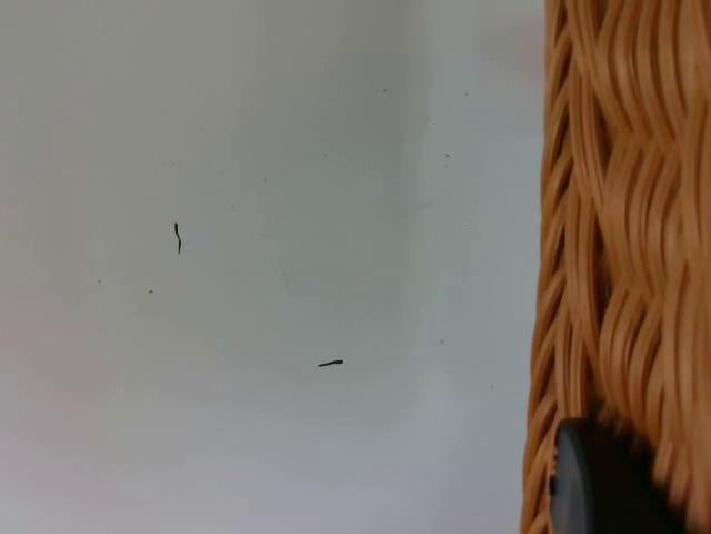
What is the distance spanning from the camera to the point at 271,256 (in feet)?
1.094

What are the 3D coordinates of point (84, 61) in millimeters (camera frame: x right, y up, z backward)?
(-114, 91, -287)

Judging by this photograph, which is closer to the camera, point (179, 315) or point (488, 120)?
point (179, 315)

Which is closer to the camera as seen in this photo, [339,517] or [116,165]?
[116,165]

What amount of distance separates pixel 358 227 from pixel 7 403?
0.179 metres

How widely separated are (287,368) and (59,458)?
4.31 inches

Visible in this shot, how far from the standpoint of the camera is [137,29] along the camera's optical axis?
0.294 m

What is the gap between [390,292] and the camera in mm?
366

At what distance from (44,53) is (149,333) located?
125mm

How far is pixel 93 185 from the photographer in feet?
0.966

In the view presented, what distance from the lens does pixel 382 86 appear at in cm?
34.9

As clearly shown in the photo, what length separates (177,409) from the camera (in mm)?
323

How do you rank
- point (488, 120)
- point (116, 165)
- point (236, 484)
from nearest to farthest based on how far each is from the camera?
point (116, 165), point (236, 484), point (488, 120)

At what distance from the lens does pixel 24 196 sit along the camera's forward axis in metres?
0.284

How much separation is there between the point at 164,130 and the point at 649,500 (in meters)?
0.255

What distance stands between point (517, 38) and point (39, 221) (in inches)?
10.41

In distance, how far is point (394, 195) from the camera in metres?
0.360

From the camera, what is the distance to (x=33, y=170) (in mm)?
284

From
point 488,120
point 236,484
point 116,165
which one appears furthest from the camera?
point 488,120

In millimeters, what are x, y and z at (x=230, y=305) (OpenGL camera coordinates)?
(-62, -13, -327)

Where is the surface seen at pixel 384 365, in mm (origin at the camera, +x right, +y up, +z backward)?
(14, -47, -370)

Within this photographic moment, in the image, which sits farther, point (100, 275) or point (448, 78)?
point (448, 78)

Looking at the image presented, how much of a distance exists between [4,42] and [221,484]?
0.218 m
